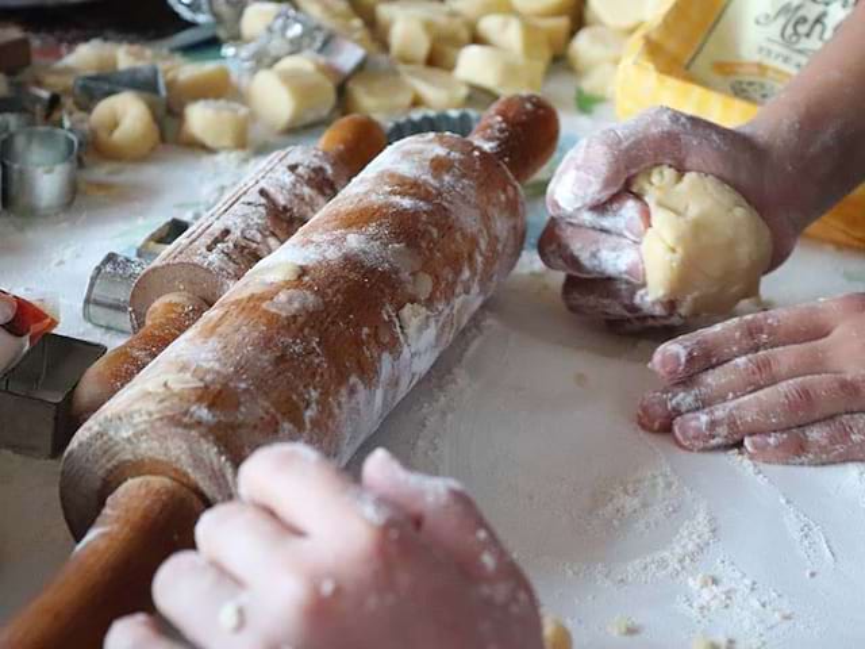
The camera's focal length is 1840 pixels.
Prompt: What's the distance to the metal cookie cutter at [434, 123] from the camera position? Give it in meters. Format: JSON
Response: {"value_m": 1.284}

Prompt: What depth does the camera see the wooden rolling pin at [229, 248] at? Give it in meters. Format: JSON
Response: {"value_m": 1.040}

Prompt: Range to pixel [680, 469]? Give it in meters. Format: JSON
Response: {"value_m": 1.010}

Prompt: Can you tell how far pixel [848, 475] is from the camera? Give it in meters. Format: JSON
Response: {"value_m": 1.011}

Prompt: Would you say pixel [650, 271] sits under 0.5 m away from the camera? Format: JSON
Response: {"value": false}

